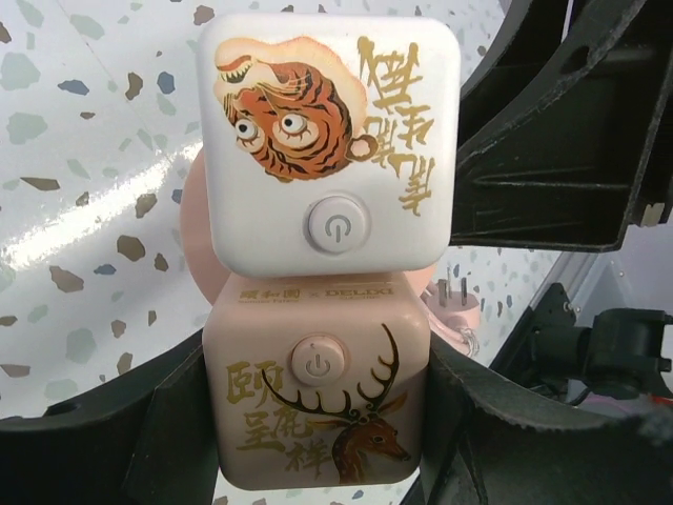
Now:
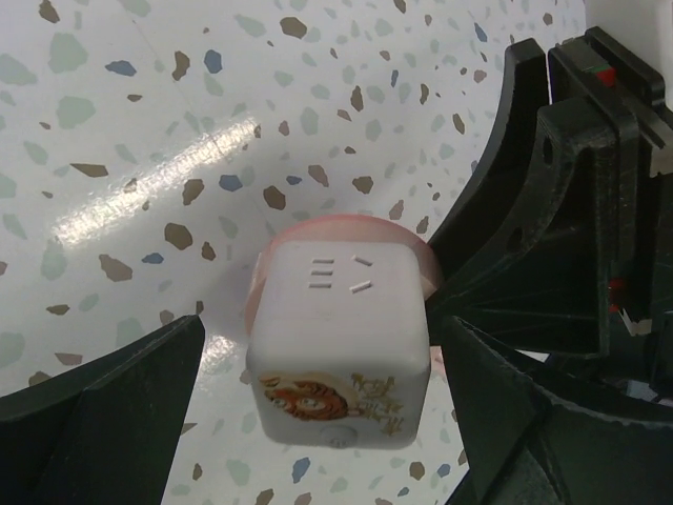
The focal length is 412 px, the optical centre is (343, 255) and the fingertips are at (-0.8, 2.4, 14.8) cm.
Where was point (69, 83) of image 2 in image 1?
[21, 100]
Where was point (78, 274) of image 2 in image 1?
[27, 285]
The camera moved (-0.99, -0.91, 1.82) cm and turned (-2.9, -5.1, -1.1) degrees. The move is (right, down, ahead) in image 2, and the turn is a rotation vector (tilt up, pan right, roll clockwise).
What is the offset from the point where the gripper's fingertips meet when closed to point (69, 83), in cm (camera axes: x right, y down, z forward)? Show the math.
Same point in image 1: (21, 100)
Lens distortion: small
Without the rotation = (21, 100) rotated by (2.9, 5.1, 1.1) degrees = (74, 81)
Parallax in x = 74 - 69 = 5 px, too small to triangulate
Depth by eye ≈ 23.1 cm
Right of the camera ≈ -15.6 cm
Down from the camera ≈ -9.8 cm
From the fingertips = (right, down, depth) - fingertips = (-15.6, -9.8, 23.1) - (-0.8, 2.4, 14.8) = (-14.8, -12.2, 8.3) cm
Between the fingers? no
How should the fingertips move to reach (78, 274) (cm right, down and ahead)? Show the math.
Same point in image 1: (27, 285)
Lens distortion: small
Without the rotation = (27, 285) rotated by (2.9, 5.1, 1.1) degrees = (82, 258)
Parallax in y = 258 - 274 = -16 px
Pixels from centre = 258 - 255 = 3 px
Depth = (focal length * move down - pixels from centre * move ahead) / parallax = (412 * (-0.91) - 3 * 1.82) / (-16) = (-374.92 - 5.46) / (-16) = -380.38 / (-16) = 23.8 cm
Right of the camera ≈ -15.5 cm
Down from the camera ≈ 1.1 cm
From the fingertips = (right, down, depth) - fingertips = (-15.5, 1.1, 23.8) - (-0.8, 2.4, 14.8) = (-14.7, -1.3, 9.0) cm
Between the fingers? no
